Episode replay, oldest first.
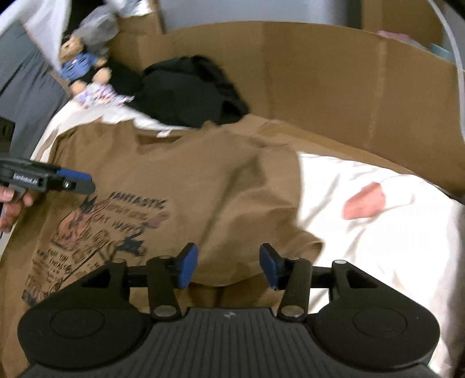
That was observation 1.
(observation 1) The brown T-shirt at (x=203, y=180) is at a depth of 311 millimetres.
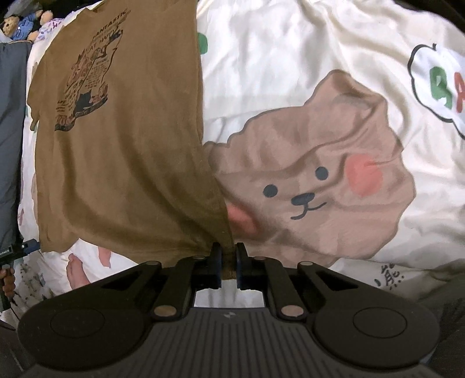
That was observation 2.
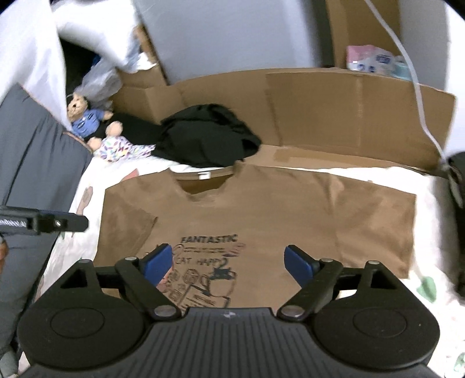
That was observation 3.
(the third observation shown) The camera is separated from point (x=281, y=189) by 440 millimetres.
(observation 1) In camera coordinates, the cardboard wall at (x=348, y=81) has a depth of 282 millimetres.
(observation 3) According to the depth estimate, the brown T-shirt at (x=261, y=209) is 426 millimetres from the camera.
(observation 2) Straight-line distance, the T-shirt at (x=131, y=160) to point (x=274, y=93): 170 millimetres.
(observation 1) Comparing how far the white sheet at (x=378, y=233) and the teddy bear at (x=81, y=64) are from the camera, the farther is the teddy bear.
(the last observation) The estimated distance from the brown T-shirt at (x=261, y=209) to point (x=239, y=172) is 116 millimetres.
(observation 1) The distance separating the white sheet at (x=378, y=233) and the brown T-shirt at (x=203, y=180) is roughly 248 millimetres.
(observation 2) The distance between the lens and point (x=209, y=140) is 200 millimetres.
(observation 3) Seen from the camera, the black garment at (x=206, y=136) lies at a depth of 548 millimetres.
